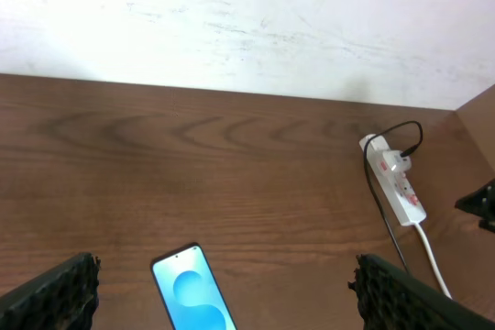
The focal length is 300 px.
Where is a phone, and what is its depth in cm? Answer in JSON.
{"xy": [193, 302], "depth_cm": 39.2}
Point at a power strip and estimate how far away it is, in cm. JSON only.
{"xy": [410, 212], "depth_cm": 59.2}
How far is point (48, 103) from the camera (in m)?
0.46
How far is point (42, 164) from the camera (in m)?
0.41
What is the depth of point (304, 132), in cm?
63.3
